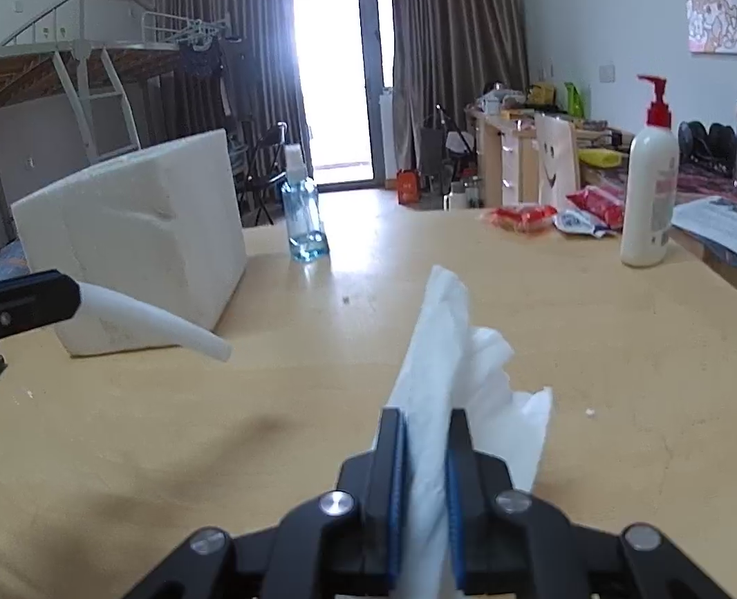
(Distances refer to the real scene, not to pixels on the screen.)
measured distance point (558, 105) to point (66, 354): 287.6 cm.
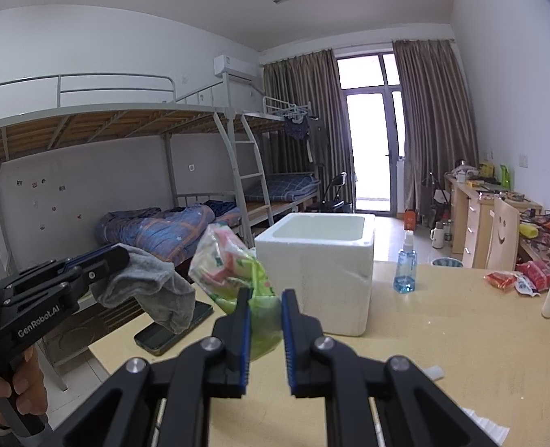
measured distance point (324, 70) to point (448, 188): 253.7 cm.
